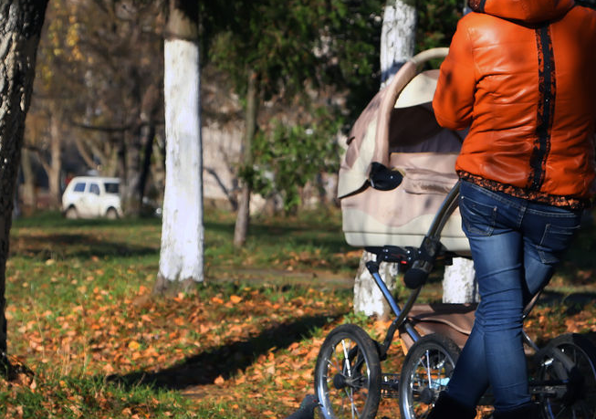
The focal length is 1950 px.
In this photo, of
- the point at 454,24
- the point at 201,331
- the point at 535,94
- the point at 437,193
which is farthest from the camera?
the point at 454,24

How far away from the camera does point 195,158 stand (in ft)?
67.0

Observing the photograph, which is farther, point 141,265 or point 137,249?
point 137,249

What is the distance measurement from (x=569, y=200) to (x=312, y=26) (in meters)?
22.0

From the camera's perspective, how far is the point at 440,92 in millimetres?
7888

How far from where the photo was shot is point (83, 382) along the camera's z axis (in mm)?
11419

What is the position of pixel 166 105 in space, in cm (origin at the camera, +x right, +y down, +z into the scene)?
(-138, -110, 2051)

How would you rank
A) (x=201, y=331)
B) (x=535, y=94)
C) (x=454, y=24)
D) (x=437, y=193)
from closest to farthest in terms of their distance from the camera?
(x=535, y=94)
(x=437, y=193)
(x=201, y=331)
(x=454, y=24)

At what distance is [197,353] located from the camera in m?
16.2

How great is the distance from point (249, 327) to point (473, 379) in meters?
9.78

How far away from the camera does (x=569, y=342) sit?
30.1 ft

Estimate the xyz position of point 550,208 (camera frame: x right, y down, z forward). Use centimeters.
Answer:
(99, 0, 762)

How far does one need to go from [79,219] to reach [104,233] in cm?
1091

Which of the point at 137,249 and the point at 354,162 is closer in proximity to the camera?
the point at 354,162

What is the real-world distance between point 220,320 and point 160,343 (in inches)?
58.2

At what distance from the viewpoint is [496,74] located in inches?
296

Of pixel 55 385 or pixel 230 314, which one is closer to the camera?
pixel 55 385

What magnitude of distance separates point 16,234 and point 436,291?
20.8 metres

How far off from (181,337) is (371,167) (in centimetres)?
839

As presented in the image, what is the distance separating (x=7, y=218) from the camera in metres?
11.5

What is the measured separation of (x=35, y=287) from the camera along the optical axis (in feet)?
78.7

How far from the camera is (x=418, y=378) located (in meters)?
9.49

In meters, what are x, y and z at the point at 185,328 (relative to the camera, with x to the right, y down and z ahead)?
(-1.04, 1.09, 17.98)
